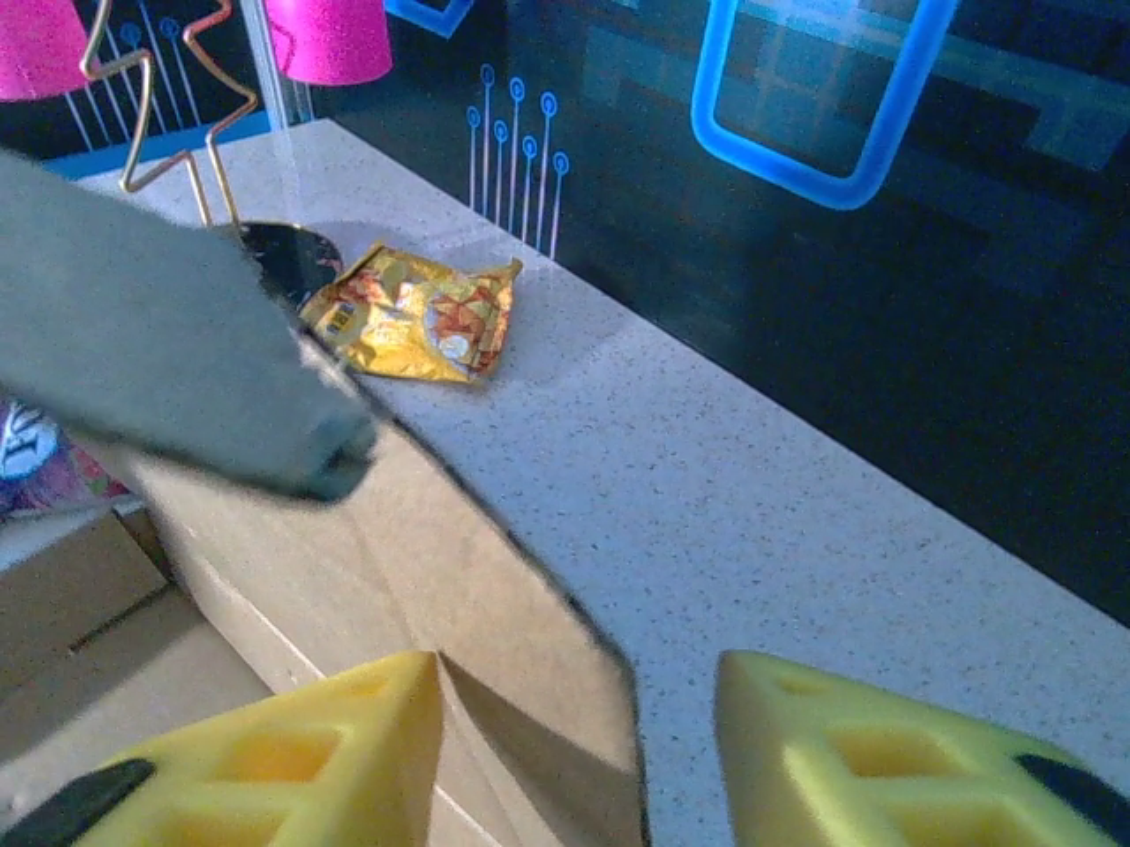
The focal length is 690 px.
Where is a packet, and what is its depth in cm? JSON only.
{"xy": [415, 318], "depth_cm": 48.2}
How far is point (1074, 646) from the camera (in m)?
0.37
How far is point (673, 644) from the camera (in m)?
0.35
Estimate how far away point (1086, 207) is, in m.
0.31
